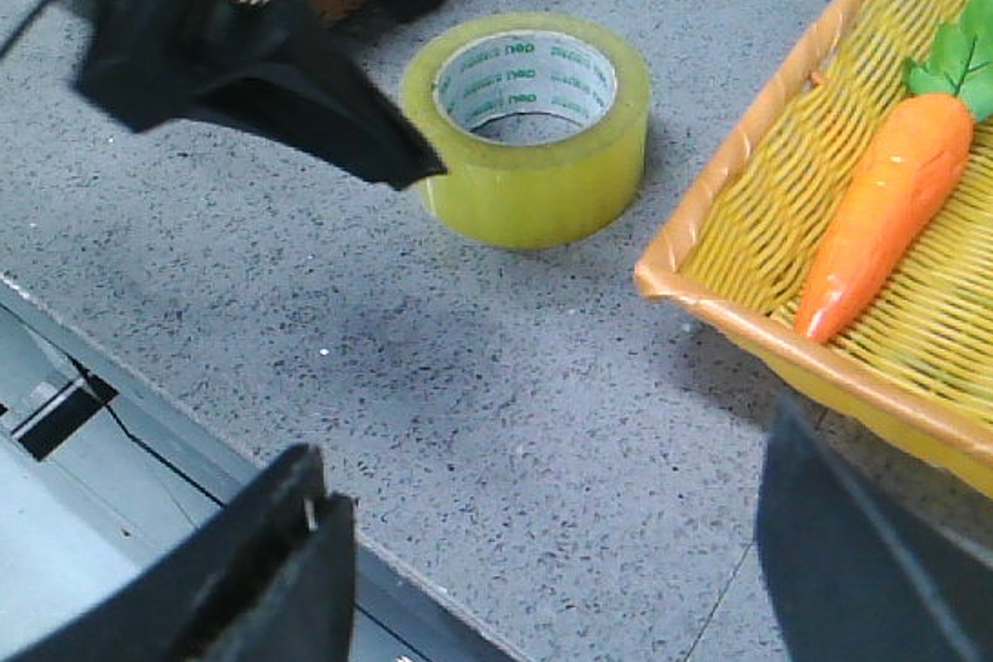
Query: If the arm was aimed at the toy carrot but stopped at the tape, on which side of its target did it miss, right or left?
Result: left
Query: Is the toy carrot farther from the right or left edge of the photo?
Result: left
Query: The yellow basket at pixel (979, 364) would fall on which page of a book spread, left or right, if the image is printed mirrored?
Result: left
